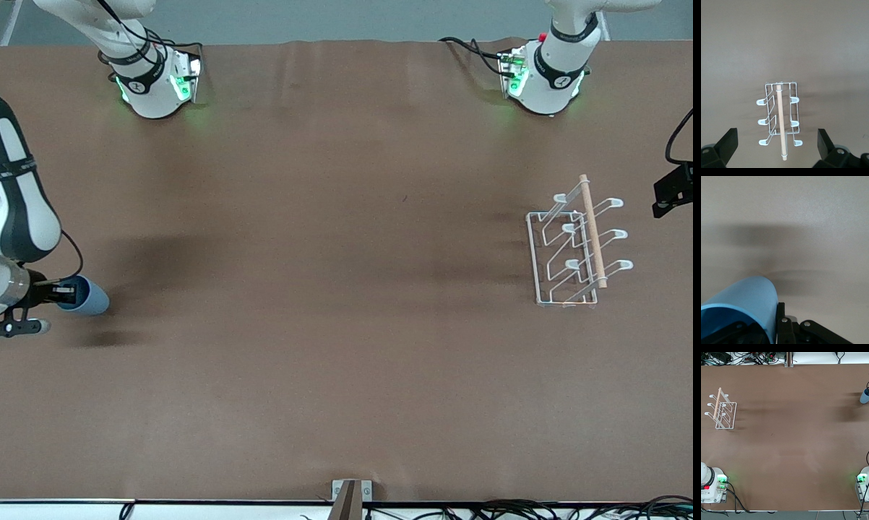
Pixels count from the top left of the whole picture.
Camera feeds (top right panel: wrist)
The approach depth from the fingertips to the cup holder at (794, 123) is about 27.2cm.
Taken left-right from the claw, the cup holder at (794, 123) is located 3.8cm right.
